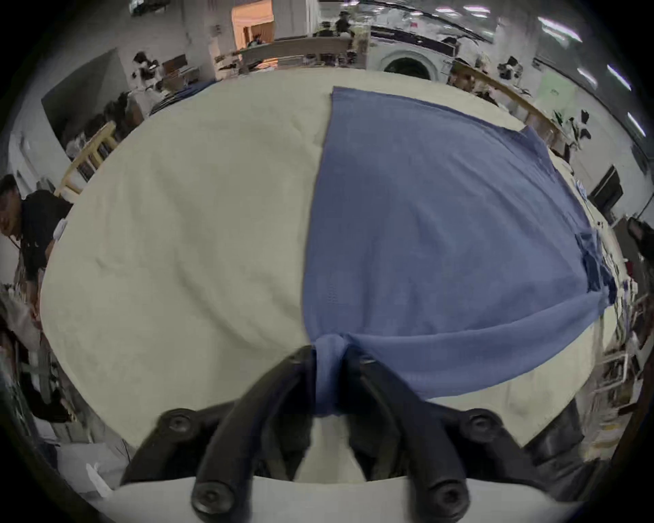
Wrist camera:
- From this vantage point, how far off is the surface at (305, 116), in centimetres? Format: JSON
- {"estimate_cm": 22.9}
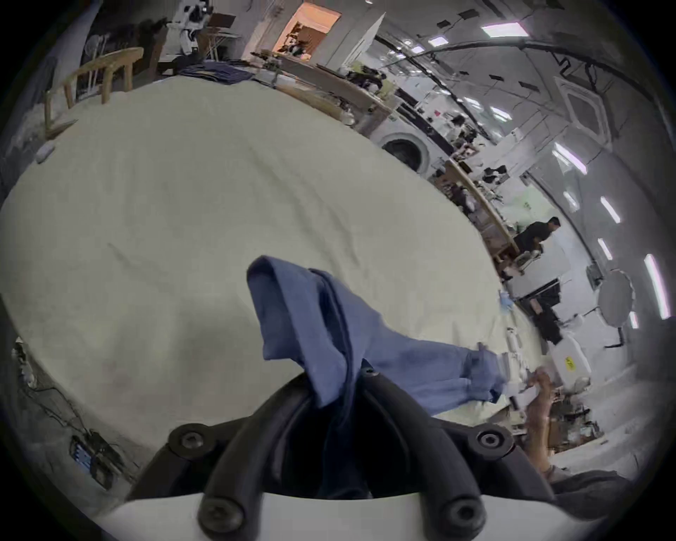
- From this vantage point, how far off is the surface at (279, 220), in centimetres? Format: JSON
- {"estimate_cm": 28.5}
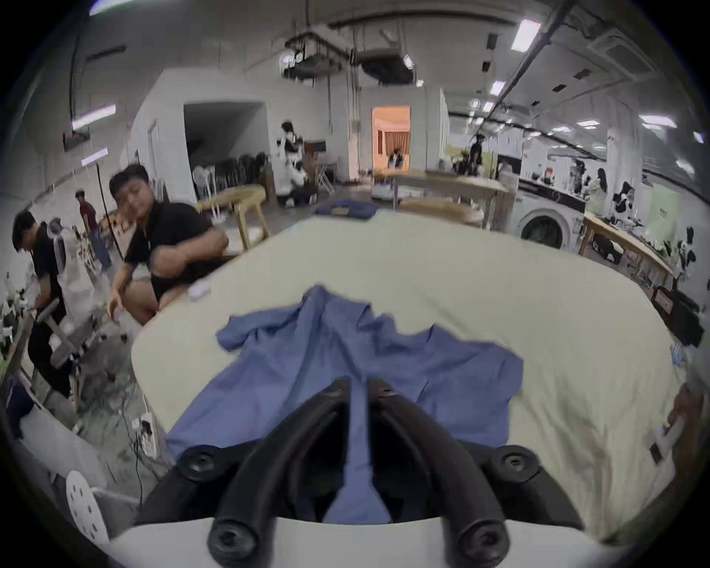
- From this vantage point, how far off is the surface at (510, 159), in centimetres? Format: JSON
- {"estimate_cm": 492.5}
